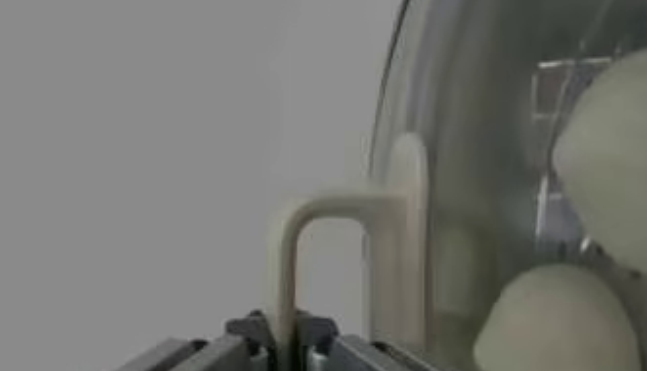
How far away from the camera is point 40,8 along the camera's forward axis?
47.7 cm

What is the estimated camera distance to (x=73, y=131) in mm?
491

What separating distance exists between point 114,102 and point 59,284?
15.1 centimetres

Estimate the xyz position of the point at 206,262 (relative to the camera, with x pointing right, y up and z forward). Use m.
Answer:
(-0.096, -0.062, 0.516)

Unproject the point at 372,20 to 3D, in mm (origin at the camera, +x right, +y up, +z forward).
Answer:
(38, 133, 522)

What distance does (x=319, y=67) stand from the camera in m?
0.52

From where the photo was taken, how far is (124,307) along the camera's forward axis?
0.51 m

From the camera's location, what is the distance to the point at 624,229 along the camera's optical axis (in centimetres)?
22.0

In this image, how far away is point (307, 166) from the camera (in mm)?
527

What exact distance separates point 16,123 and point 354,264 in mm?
295

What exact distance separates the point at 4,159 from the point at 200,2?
19.8cm

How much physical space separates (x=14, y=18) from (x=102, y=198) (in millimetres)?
156

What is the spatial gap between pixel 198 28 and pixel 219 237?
0.552 ft

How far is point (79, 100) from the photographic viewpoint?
0.49m

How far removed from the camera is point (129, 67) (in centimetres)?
49.3

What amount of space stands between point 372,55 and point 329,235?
151 millimetres

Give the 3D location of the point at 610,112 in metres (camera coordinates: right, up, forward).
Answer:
(0.091, 0.024, 0.216)

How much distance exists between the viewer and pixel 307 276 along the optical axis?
542 millimetres
